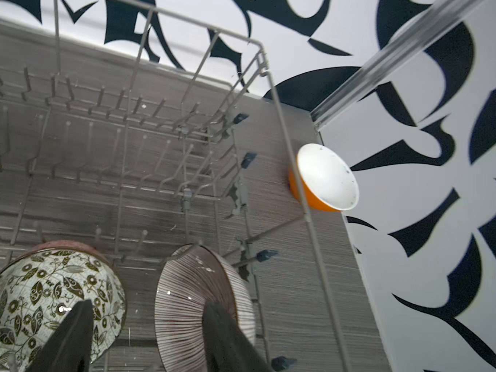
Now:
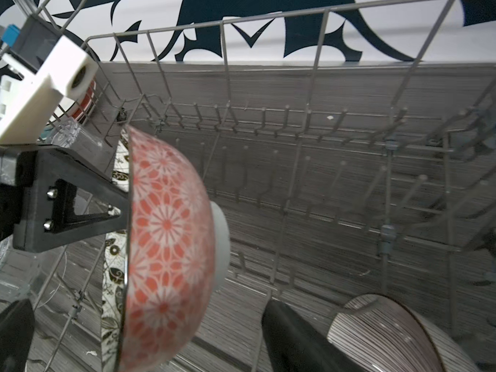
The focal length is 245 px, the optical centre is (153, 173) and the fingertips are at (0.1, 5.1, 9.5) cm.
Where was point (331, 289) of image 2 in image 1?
[157, 244]
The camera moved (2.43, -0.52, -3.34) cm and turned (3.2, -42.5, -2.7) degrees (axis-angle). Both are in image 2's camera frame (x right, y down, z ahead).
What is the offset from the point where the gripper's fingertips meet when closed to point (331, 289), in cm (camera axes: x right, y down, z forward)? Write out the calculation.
In image 1: (157, 244)
Lens distortion: small
With the camera's turn undone = (157, 244) rotated by (-3.2, 42.5, 2.7) degrees = (382, 295)
Shift in x = 382 − 331 = 51 px
Pixels from centre = 382 − 153 = 229 px
Depth = (focal length × move right − pixels from centre × move ahead) / shift = (245 × 2.43 − 229 × (-3.34)) / 51 = (595.35 − (-764.86)) / 51 = 1360.21 / 51 = 26.7 cm
Right of the camera ≈ 19.6 cm
Down from the camera ≈ 11.9 cm
From the fingertips = (right, down, depth) − fingertips = (19.6, 11.9, 26.7) − (0.1, 5.1, 9.5) = (19.5, 6.8, 17.2) cm
Between the fingers? no
